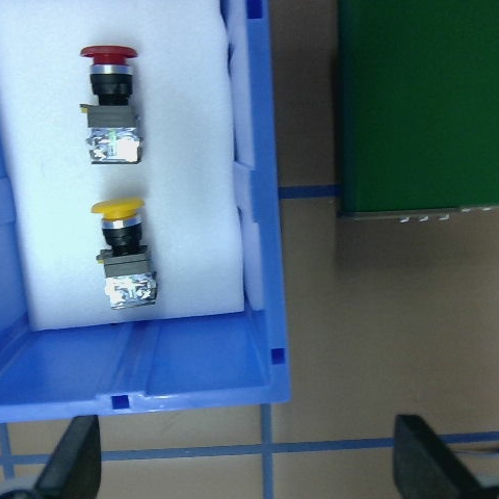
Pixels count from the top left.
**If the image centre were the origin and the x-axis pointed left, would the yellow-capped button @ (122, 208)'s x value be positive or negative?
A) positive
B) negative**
A

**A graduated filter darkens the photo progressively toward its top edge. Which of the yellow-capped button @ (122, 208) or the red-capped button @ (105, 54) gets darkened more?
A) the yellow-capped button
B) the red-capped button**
B

